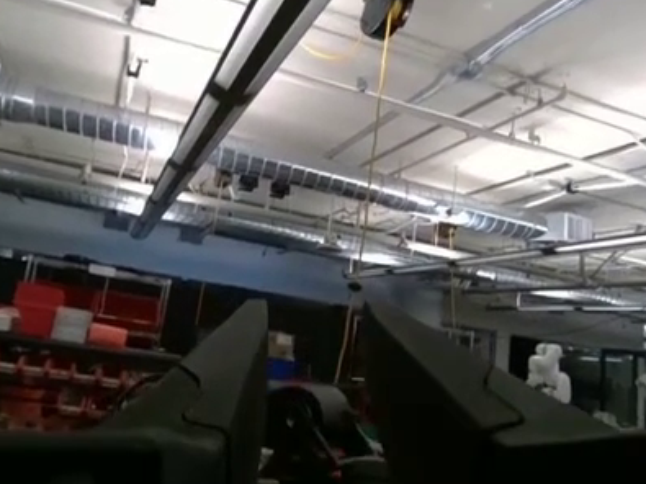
(1) What is the depth value of the surface at column 192, row 66 (cm)? Number only.
Solution: 337
(2) Estimate how far from the lens the surface at column 193, row 61 is. (Unit: cm) Number only.
Solution: 330
(3) Taking 400cm as the threshold, is the surface at column 288, row 358 beyond it from the camera?
Solution: yes
(4) Checking: how far is the surface at column 59, row 33 from my camera right now (cm)? Number only.
Solution: 315
(5) Kindly provide the distance between the surface at column 193, row 61 and the surface at column 605, row 17. (Unit: cm) Number only.
Solution: 230
(6) Work out how far the surface at column 605, row 17 is from the camera's viewpoint. (Unit: cm) Number only.
Solution: 278
(7) Tell me which of the surface at column 434, row 154 and the surface at column 180, row 87 sits nearer to the lens.
Solution: surface at column 180, row 87
